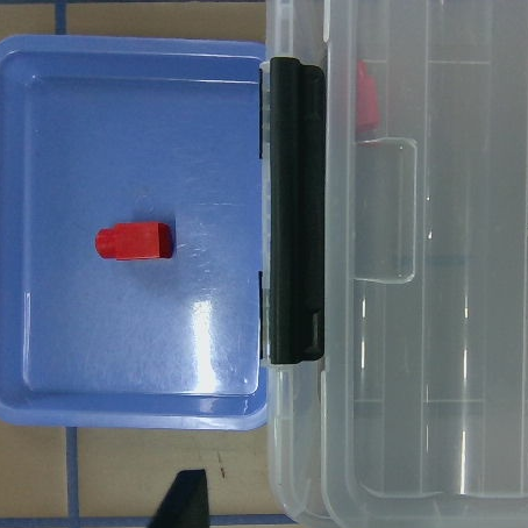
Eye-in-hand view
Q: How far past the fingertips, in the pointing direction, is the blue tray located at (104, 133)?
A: The blue tray located at (104, 133) is 33.8 cm ahead.
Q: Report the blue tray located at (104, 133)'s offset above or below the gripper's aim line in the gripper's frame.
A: The gripper's vertical error to the blue tray located at (104, 133), expressed in its own frame, is 15.5 cm up.
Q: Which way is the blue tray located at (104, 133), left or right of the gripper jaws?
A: Pretty sure it's left.
